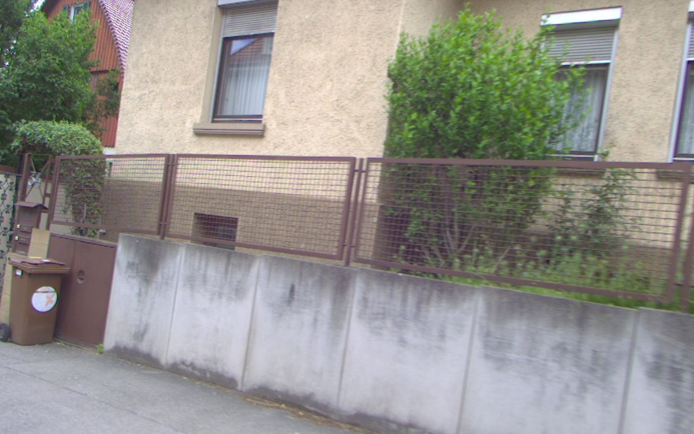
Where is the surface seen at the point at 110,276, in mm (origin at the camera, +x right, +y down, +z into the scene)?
(-2570, 625, 5740)

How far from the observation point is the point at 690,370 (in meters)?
3.04

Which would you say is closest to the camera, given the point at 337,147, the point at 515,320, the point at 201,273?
the point at 515,320

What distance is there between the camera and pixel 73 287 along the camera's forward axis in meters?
6.03

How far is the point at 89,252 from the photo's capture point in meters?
5.95

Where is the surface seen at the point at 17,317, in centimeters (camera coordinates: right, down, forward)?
(-362, 106, 577)

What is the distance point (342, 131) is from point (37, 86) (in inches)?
284

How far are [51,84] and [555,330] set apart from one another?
36.3 ft

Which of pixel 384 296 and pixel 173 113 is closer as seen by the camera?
pixel 384 296

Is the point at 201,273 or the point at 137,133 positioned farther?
the point at 137,133

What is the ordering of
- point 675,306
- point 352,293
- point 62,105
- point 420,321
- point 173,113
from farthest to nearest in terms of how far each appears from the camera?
point 62,105
point 173,113
point 352,293
point 420,321
point 675,306

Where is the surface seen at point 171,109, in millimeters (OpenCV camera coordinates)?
(-2435, -1423, 7518)

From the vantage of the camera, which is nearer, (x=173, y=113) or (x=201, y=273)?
(x=201, y=273)

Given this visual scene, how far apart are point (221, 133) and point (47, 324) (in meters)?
2.98

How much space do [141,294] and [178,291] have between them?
0.54m

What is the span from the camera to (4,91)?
10.5 metres

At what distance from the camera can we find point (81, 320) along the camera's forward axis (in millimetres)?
5933

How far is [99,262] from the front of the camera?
19.4 ft

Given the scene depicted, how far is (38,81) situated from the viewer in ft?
34.5

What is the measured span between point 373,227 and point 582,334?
2621 mm

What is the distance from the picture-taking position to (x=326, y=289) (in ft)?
14.3

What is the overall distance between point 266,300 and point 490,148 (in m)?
2.43

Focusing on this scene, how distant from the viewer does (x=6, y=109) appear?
34.7 feet
